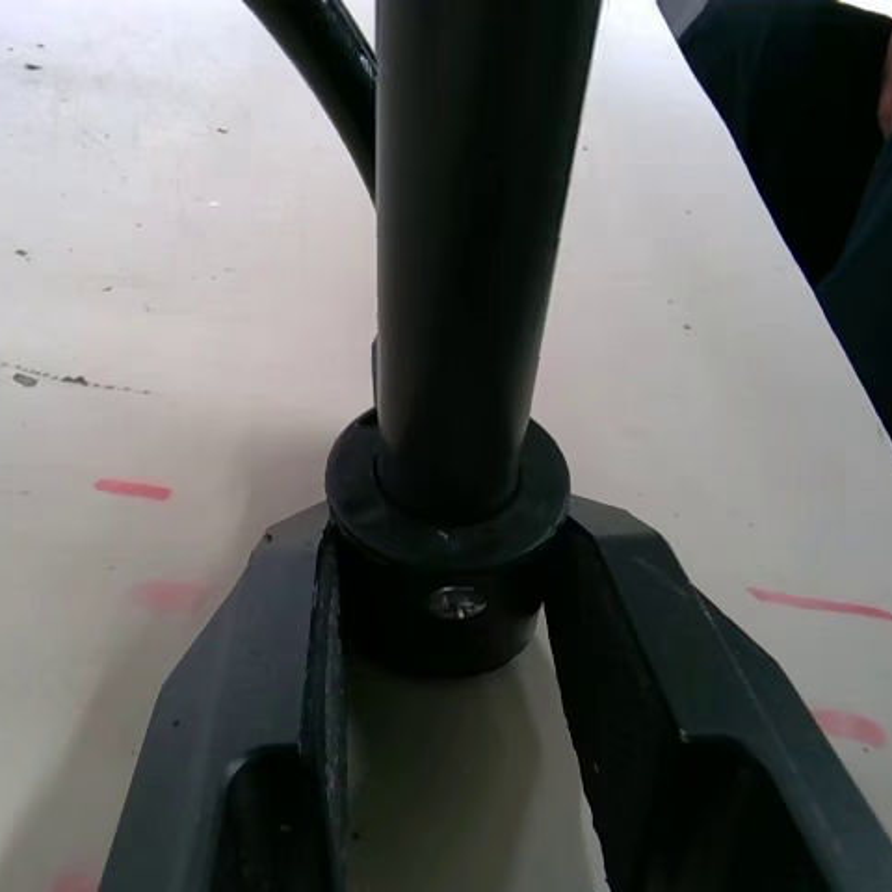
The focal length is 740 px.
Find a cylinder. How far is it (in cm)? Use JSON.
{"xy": [484, 78], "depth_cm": 5.4}
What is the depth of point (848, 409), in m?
0.14
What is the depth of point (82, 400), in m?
0.12
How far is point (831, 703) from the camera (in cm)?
9.8
